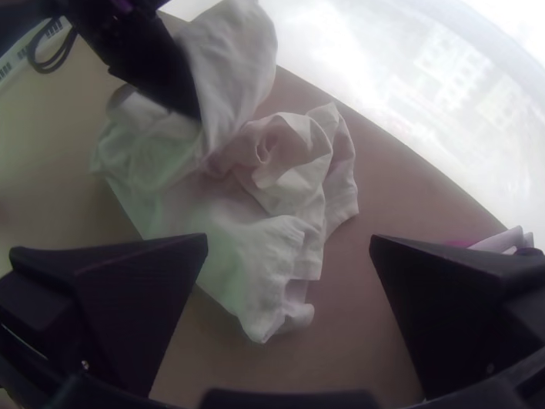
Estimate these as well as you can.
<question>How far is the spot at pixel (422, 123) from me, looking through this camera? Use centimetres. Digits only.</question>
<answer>43.1</answer>
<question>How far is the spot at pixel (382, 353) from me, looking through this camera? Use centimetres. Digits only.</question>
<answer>25.4</answer>
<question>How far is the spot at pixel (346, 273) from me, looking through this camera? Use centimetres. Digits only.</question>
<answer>29.1</answer>
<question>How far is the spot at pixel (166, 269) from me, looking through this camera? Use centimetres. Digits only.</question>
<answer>7.8</answer>
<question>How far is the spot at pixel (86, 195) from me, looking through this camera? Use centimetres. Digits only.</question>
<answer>30.1</answer>
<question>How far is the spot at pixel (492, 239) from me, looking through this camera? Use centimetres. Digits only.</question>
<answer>24.3</answer>
